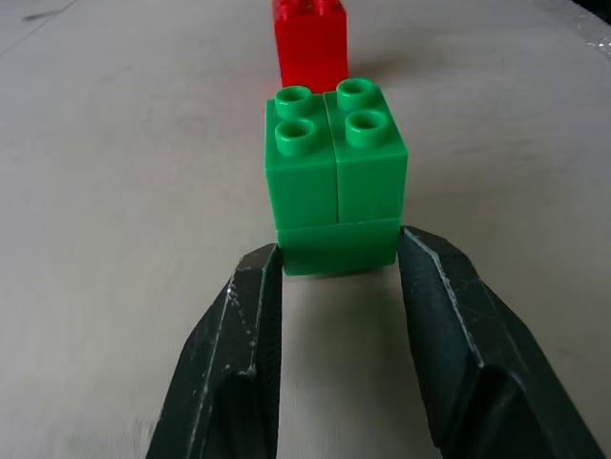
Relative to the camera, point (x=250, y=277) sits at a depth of 3.0 in.
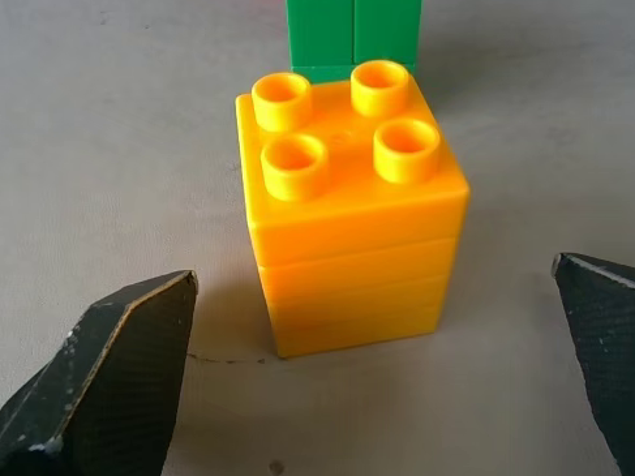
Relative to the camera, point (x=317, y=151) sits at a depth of 3.1 in.
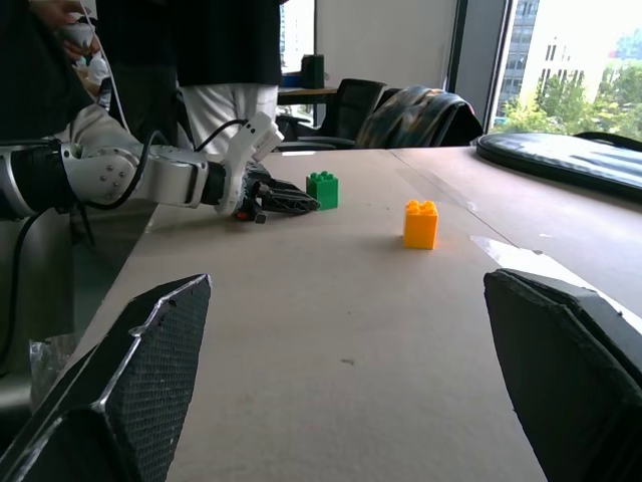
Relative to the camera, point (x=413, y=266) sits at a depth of 14.5 in.
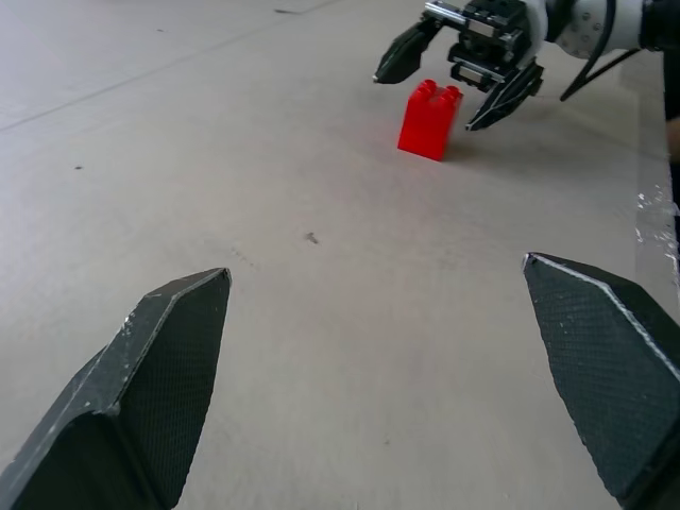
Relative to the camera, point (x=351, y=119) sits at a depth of 12.5 in.
